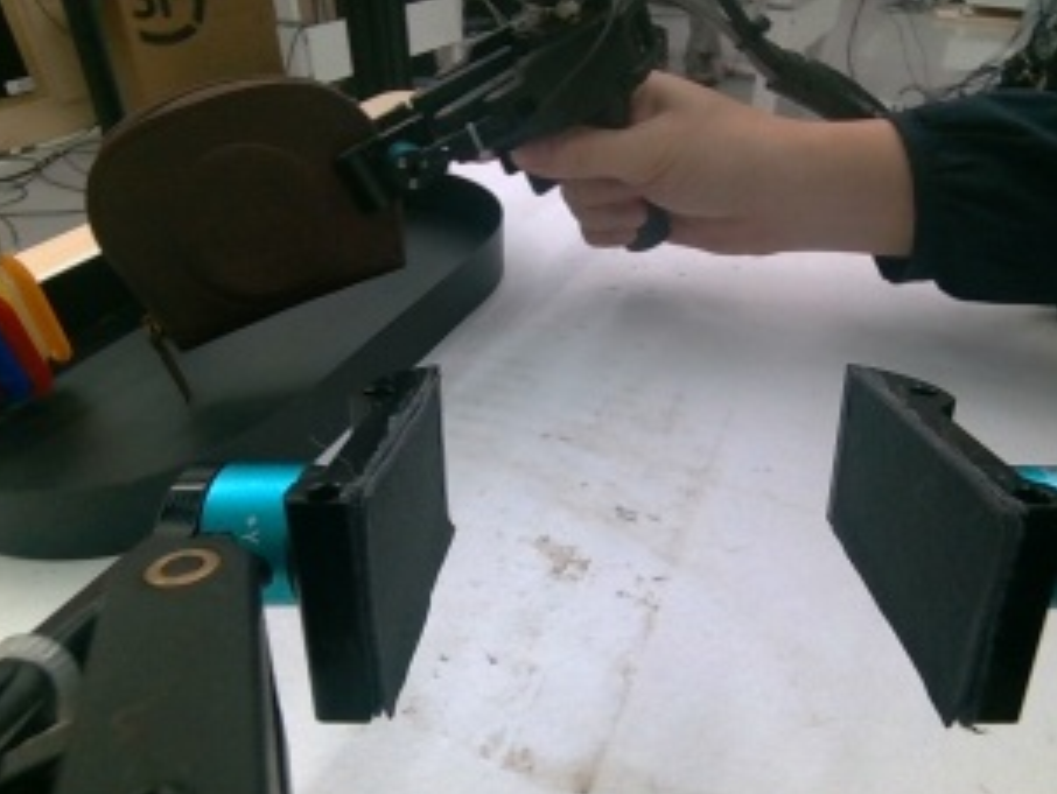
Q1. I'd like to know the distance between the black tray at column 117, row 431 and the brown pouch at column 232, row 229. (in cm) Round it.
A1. 9 centimetres.

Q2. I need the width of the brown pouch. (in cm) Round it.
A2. 9 centimetres.

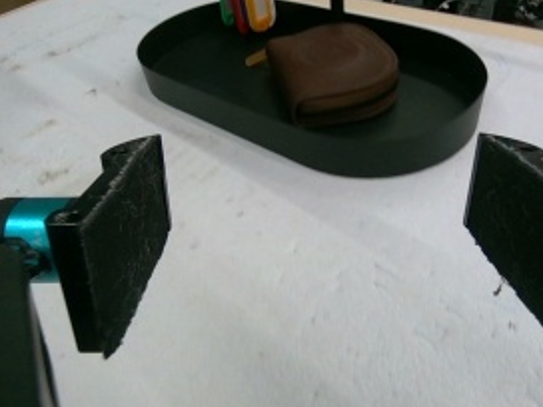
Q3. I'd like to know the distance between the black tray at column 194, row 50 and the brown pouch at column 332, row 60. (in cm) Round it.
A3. 17 centimetres.

